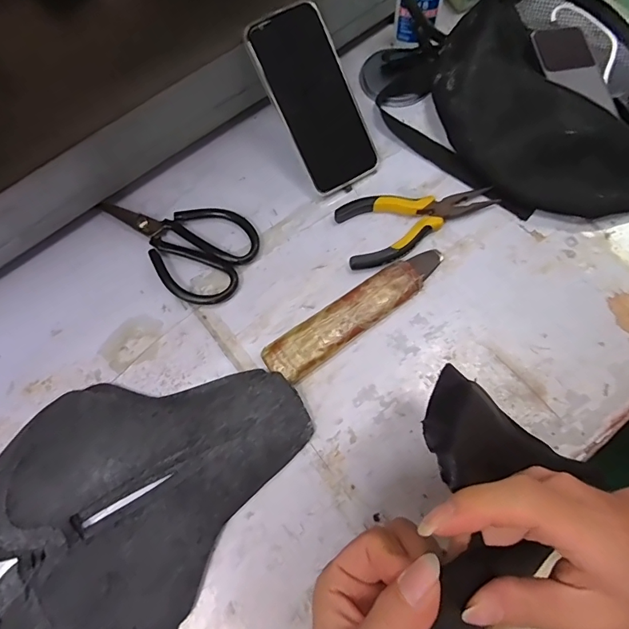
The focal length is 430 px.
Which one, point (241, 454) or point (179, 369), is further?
point (179, 369)

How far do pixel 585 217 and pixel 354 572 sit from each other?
38.2cm

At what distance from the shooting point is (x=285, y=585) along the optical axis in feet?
1.12

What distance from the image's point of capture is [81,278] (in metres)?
0.43

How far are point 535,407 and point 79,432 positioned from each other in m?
0.39

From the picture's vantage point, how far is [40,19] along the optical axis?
0.42 meters

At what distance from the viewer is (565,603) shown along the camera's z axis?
0.21 m

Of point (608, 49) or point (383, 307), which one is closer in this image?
point (383, 307)

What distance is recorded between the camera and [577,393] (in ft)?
1.22

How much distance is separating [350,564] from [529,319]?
26.8 centimetres

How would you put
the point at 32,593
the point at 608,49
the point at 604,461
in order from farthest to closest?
the point at 604,461, the point at 608,49, the point at 32,593

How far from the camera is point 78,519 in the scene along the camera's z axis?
1.149 ft

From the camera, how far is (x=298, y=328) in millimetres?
387

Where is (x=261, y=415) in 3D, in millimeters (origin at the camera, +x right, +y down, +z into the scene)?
(-46, 86, 371)

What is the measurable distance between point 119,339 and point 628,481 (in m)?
1.37

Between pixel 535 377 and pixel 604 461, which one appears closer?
pixel 535 377

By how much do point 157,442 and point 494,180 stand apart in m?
0.40

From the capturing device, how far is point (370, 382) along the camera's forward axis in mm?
384

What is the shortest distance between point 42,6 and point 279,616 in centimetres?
59.4

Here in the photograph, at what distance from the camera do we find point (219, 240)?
432 millimetres

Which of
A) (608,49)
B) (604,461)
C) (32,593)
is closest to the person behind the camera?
(32,593)

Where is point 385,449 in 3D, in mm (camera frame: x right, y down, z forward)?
(60, 114, 367)

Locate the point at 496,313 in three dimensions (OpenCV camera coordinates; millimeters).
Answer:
(168, -1, 400)
